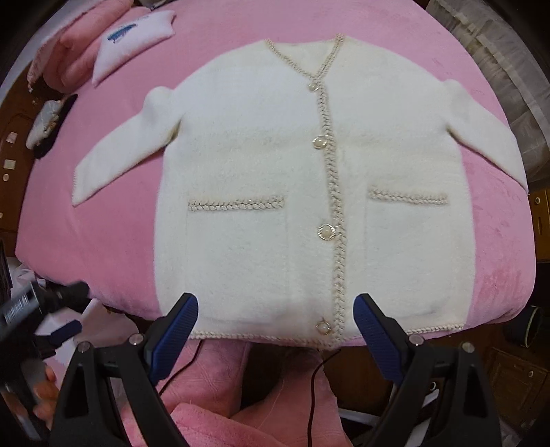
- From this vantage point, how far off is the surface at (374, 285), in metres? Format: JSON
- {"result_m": 0.230}
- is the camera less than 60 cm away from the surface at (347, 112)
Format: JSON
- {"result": true}
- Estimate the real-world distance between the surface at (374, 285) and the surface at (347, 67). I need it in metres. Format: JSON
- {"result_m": 0.349}
